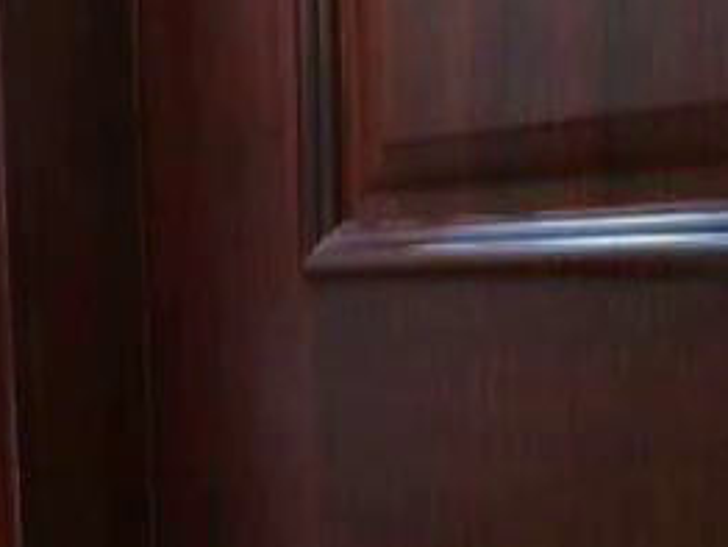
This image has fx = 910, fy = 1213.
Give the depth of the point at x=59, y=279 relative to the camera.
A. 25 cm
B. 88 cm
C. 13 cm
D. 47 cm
D
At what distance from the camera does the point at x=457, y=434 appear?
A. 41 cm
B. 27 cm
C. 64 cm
A
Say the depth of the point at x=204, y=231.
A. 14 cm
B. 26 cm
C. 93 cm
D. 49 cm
D
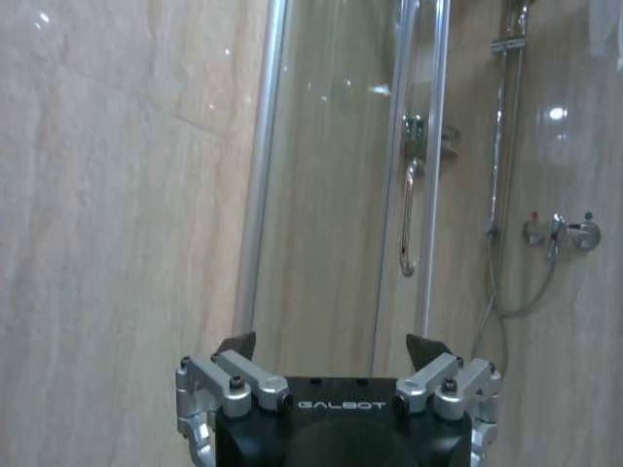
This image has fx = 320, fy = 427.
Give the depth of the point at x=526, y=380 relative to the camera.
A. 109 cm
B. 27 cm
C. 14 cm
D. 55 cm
A
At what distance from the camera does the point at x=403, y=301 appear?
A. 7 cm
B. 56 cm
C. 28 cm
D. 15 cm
B
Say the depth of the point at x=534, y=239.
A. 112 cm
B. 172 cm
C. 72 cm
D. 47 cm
A
